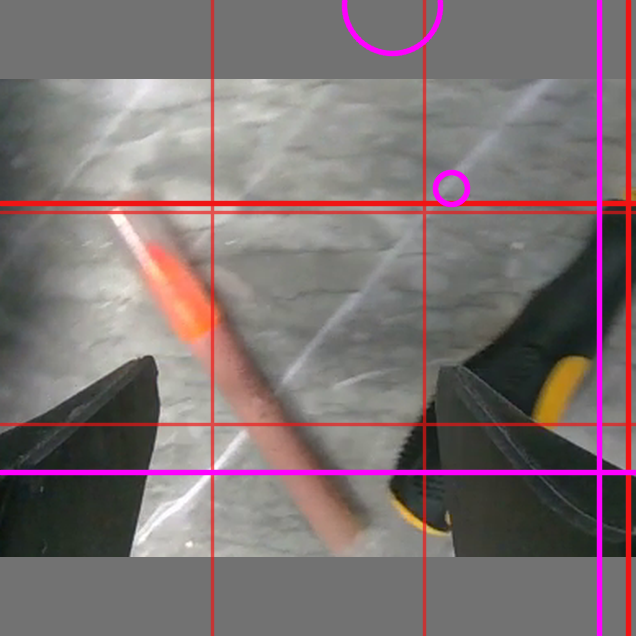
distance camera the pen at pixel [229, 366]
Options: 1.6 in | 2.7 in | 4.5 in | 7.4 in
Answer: 7.4 in
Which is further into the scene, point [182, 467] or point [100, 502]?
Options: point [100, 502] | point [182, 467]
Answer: point [182, 467]
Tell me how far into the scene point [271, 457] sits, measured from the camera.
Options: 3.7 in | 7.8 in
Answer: 7.8 in
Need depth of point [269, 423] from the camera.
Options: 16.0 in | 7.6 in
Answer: 7.6 in
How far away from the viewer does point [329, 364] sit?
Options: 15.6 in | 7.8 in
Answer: 7.8 in
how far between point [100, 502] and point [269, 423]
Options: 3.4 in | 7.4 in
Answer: 3.4 in
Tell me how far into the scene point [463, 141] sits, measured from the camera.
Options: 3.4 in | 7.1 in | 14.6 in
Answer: 7.1 in
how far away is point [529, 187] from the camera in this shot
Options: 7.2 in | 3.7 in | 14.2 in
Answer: 7.2 in
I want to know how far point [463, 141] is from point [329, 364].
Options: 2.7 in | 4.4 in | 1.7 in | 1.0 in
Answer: 2.7 in
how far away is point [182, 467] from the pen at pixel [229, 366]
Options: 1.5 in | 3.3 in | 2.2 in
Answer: 1.5 in
